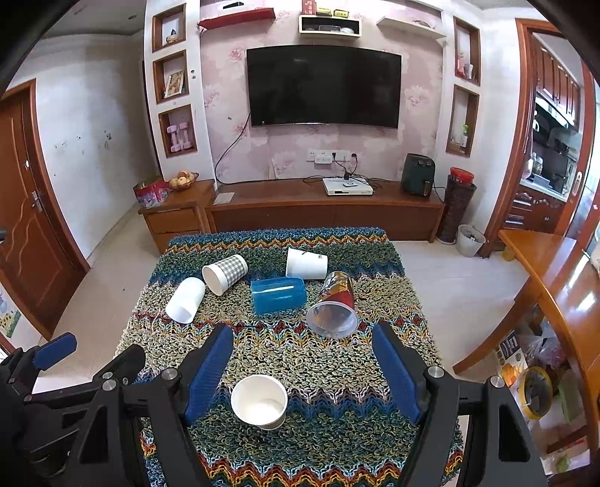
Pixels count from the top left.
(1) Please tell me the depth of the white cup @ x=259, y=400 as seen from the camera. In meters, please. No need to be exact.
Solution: 0.31
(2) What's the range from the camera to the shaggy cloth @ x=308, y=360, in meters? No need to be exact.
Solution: 0.37
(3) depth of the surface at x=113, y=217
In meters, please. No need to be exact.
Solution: 1.87
